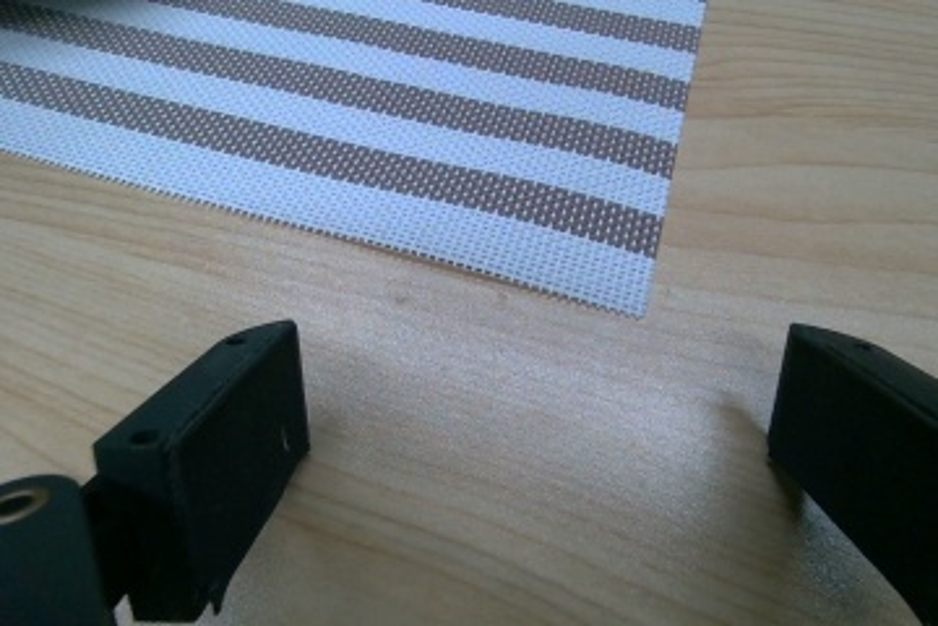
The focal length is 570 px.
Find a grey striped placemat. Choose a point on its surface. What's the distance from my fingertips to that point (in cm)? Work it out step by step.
Where the fingertips would meet: at (533, 346), depth ~ 11.2 cm
Grey striped placemat: at (449, 131), depth ~ 13.6 cm
Ahead = object depth - fingertip depth = 13.6 - 11.2 = 2.4 cm
Right of the fingertips ~ -1.8 cm
Down from the fingertips ~ -5.0 cm
Distance = sqrt(ahead**2 + right**2 + down**2) = sqrt(2.4**2 + (-1.8)**2 + (-5.0)**2) = 5.8 cm
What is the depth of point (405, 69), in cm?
14.6
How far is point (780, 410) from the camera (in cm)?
8.8
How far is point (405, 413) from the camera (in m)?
0.103
